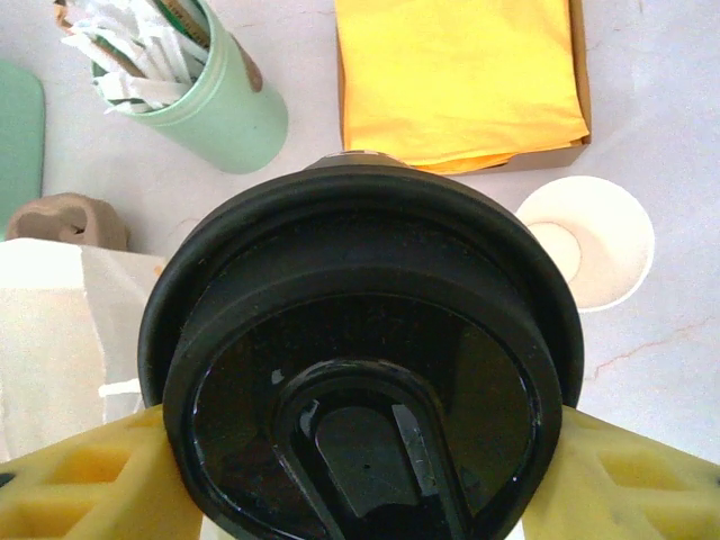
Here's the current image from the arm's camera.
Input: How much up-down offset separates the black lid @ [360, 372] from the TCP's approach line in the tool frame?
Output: up 2.6cm
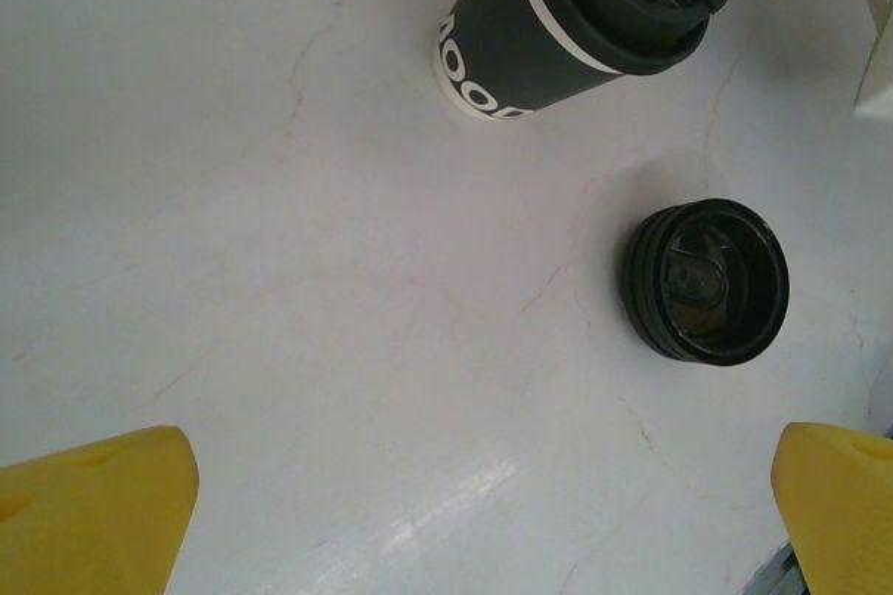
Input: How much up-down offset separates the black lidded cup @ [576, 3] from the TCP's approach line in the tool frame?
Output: up 5.9cm
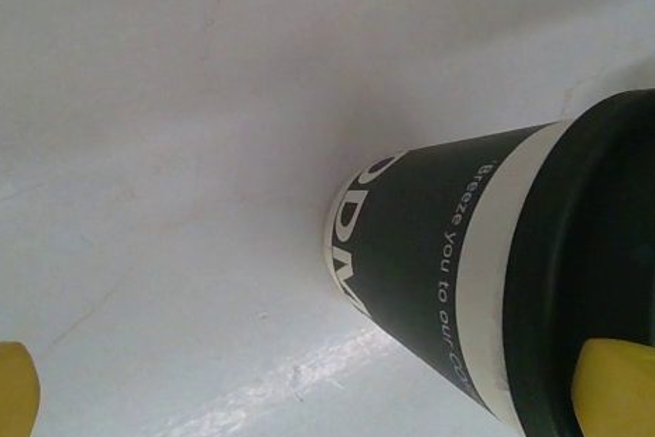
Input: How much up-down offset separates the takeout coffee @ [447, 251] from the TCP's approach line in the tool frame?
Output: up 0.2cm
